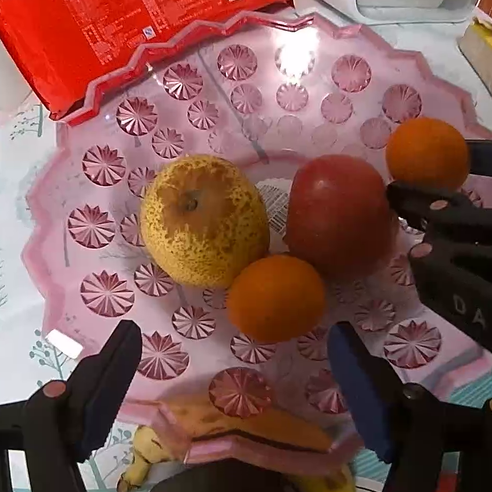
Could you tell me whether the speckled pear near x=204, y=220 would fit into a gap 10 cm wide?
Yep.
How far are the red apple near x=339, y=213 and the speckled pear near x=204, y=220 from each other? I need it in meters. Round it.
0.06 m.
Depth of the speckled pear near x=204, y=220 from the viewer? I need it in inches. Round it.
6 in.
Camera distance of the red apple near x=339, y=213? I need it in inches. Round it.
5 in.
